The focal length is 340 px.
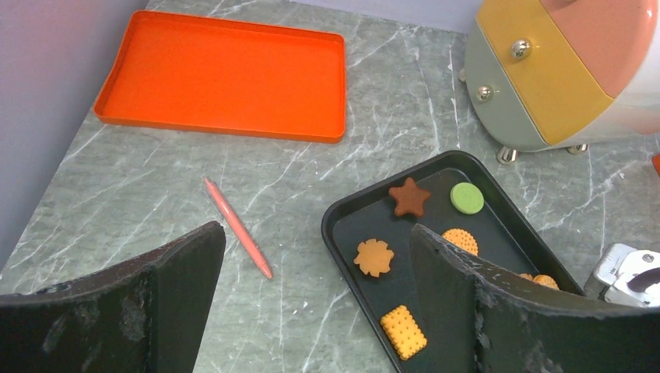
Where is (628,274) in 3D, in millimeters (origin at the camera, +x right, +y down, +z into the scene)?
(194, 56, 215)

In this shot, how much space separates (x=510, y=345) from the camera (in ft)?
0.21

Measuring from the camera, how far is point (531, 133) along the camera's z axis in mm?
404

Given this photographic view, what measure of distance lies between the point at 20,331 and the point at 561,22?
0.46m

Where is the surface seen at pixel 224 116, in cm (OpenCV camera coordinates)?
(-14.1, -9.8, 45.3)

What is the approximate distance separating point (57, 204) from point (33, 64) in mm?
154

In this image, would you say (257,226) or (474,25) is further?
(474,25)

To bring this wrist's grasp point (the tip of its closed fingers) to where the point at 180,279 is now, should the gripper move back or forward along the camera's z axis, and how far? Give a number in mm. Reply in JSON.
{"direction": "back", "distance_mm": 45}

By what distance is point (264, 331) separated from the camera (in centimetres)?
34.5

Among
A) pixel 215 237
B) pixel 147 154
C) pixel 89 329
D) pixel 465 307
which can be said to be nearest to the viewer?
pixel 89 329

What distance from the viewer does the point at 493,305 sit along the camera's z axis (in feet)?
0.24

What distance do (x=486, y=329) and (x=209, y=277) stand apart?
3.87 inches

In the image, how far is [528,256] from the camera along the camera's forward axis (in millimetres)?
420

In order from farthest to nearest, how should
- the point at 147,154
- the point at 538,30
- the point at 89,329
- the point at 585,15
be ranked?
the point at 147,154
the point at 538,30
the point at 585,15
the point at 89,329

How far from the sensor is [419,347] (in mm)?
348

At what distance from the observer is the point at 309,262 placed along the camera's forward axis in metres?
0.38

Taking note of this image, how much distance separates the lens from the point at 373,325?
1.109ft

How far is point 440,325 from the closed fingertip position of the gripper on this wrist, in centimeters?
6.6

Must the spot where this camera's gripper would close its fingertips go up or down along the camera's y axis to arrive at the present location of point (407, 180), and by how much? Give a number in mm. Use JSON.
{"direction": "up", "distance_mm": 28}

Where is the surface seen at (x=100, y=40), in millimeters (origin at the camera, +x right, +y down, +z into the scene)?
(-318, -207, 461)

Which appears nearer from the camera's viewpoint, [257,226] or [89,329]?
[89,329]

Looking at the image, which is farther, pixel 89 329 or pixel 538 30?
pixel 538 30

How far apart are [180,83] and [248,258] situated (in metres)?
0.27

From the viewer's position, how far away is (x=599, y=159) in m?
0.51

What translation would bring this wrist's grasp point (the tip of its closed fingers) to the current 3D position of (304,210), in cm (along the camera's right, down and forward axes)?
(-2.4, 0.9, 26.1)

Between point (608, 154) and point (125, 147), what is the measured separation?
2.285ft
